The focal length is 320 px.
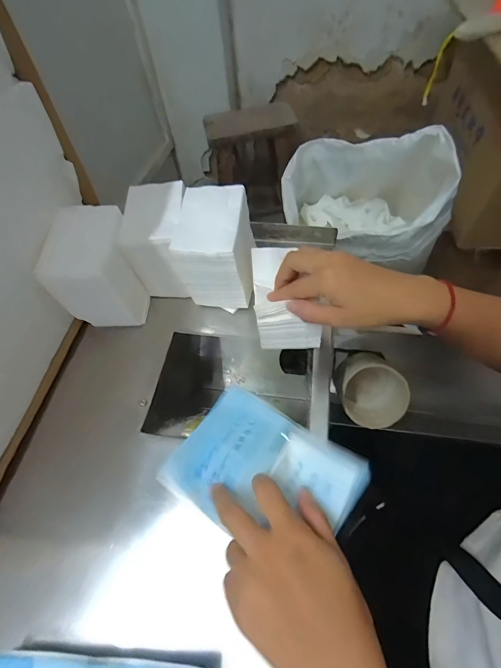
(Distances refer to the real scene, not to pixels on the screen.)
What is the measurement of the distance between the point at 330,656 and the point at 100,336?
37.2 centimetres

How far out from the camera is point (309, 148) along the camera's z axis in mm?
814

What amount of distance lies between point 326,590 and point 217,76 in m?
1.56

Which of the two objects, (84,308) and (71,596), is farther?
(84,308)

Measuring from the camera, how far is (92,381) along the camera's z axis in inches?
15.45

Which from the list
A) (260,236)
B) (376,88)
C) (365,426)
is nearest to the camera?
(365,426)

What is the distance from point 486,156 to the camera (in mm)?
795

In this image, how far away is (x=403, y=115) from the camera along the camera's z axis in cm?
128.8

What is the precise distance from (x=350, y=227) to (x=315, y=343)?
588mm

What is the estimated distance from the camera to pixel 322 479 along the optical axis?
11.33 inches

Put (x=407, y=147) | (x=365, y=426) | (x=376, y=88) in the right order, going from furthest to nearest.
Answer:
(x=376, y=88) → (x=407, y=147) → (x=365, y=426)

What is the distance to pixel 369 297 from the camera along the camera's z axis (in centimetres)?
28.2

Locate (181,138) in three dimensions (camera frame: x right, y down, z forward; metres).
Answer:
(-0.313, -0.891, 1.473)

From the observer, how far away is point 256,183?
5.306 feet

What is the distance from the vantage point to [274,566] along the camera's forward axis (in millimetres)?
214

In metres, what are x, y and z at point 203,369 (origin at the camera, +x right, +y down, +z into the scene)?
(-0.080, 0.061, 0.548)

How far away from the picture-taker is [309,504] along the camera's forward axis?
265mm

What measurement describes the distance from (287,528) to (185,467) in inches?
4.88

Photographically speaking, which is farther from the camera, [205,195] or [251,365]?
[251,365]

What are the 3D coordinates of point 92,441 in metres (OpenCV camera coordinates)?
(-0.179, 0.122, 0.366)

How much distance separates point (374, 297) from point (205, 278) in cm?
18.2

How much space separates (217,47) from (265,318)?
4.255 ft

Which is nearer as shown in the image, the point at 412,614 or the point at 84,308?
the point at 84,308
